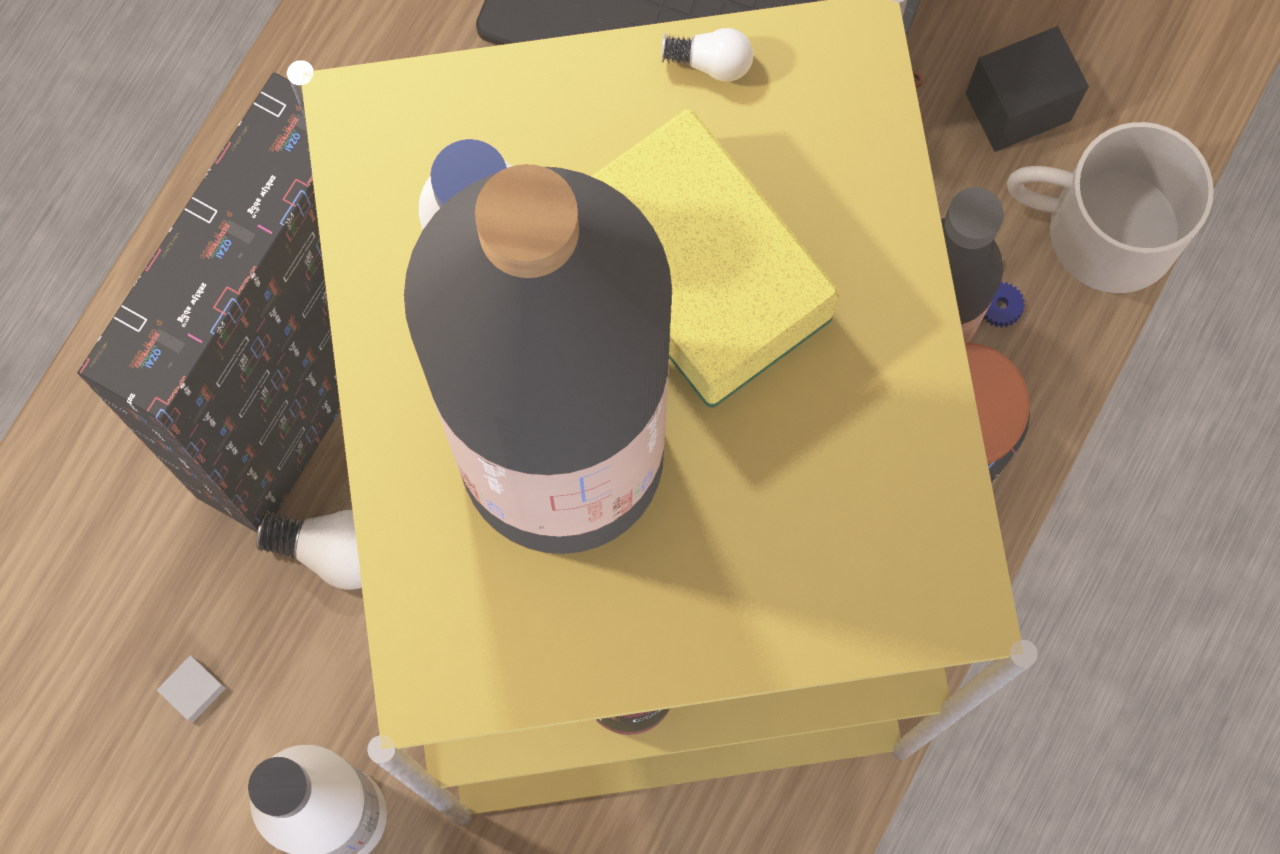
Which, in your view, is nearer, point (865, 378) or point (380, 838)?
point (865, 378)

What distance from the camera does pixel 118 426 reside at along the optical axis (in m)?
1.39

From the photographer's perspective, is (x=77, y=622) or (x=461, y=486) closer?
(x=461, y=486)

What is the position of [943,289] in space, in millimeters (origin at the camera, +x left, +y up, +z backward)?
(-133, 60, -954)

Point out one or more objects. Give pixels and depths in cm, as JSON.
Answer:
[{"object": "bottle", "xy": [316, 803], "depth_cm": 114.5}, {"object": "gear", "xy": [1011, 306], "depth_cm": 140.0}]

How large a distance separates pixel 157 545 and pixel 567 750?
37.8 cm

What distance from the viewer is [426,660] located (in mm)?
915

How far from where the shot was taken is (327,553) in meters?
1.32

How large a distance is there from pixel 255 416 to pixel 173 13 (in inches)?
45.29

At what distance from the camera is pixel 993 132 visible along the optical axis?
1420 millimetres

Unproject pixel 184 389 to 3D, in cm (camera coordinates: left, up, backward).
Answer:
(22.8, 1.9, -108.7)

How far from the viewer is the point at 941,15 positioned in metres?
1.46

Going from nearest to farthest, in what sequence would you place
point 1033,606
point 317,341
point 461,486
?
point 461,486 < point 317,341 < point 1033,606

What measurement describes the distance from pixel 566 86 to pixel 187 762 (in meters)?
0.57

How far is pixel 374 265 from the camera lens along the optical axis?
3.137 ft

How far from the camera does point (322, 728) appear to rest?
4.407 ft

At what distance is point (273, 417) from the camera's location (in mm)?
1258

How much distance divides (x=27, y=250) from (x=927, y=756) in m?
1.03
